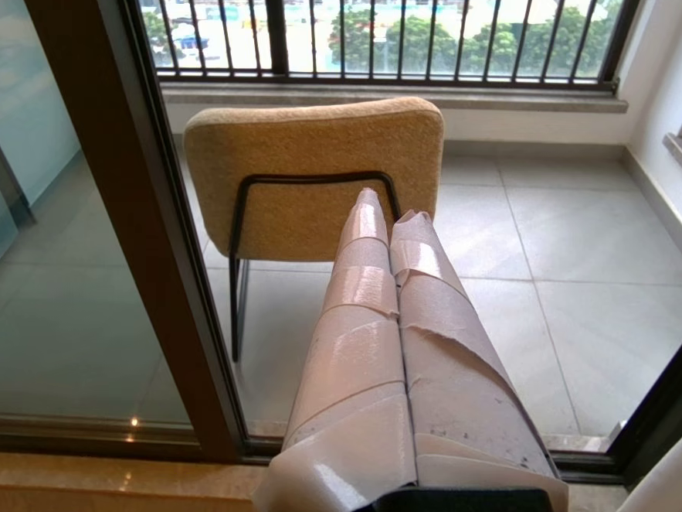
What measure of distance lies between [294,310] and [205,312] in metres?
0.812

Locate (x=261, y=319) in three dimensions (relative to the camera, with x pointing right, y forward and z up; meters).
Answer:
(-0.279, 1.760, -0.224)

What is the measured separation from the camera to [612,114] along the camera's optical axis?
7.240 ft

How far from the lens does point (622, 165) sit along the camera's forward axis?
2.303 meters

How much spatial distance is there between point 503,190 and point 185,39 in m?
1.586

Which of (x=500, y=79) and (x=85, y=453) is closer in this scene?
(x=85, y=453)

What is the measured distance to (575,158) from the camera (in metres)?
2.359

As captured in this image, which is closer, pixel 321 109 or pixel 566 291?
pixel 321 109

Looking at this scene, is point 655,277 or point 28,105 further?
point 655,277

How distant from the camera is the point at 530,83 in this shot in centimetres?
227.2

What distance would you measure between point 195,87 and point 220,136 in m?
1.460

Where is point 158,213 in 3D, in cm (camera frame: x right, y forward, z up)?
(-27.4, 75.7, 6.3)

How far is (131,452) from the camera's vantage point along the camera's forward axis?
4.247ft

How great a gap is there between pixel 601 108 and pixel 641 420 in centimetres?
156.7

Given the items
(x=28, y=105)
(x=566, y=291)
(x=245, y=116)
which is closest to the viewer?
(x=28, y=105)

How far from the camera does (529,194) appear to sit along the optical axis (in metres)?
2.161

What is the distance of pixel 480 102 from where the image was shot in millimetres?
2250

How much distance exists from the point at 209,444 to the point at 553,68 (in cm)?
206.0

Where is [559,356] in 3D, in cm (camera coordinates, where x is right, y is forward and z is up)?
(69.4, 157.4, -32.2)

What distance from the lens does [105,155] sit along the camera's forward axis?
2.275 ft

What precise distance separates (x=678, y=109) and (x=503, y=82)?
0.712 metres

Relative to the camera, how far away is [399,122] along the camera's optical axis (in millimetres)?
1043

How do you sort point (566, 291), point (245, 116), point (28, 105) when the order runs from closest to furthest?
1. point (28, 105)
2. point (245, 116)
3. point (566, 291)
